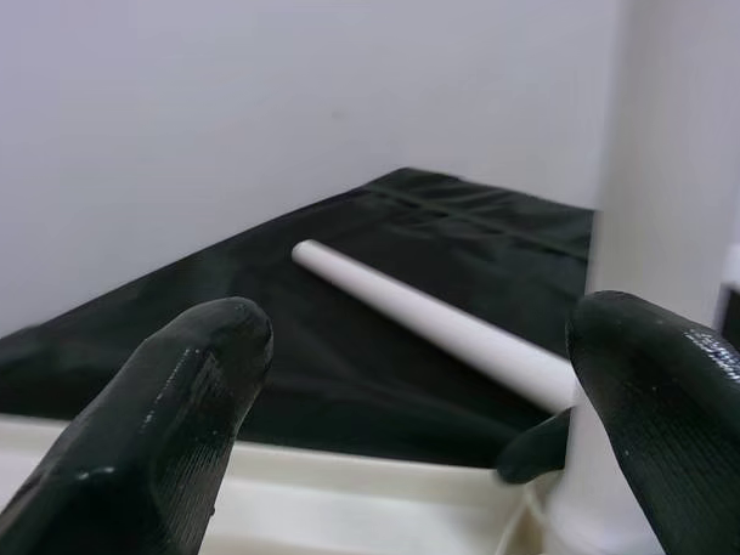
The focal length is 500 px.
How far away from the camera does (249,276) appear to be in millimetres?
510

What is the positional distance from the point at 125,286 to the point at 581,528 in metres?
0.45

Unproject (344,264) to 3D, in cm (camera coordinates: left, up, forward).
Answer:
(2.4, 1.3, 47.7)

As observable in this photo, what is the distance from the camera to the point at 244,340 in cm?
8.5

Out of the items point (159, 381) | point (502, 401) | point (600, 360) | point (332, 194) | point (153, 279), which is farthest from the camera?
point (332, 194)

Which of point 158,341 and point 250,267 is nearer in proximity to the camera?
point 158,341

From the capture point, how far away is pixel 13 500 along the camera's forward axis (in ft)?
0.19

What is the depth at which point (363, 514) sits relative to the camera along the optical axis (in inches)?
10.14

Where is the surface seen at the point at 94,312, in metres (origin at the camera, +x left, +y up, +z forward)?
(0.256, -0.033, 0.457)

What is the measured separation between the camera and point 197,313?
0.274 ft

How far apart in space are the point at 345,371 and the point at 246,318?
291 mm

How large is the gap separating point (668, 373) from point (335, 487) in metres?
0.24

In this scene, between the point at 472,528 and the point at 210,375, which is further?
the point at 472,528

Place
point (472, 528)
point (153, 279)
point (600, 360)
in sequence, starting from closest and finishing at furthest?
point (600, 360) < point (472, 528) < point (153, 279)

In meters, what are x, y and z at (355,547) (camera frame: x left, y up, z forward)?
(0.007, -0.133, 0.240)

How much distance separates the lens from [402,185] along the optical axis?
721mm

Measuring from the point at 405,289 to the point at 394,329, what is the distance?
0.04 meters

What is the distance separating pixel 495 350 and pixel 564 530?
0.493 ft

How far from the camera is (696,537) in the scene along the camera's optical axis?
2.45 inches

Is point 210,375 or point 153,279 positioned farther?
point 153,279

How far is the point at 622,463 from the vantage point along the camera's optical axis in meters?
0.08

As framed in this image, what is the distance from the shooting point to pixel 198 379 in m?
0.07

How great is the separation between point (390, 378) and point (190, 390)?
306mm
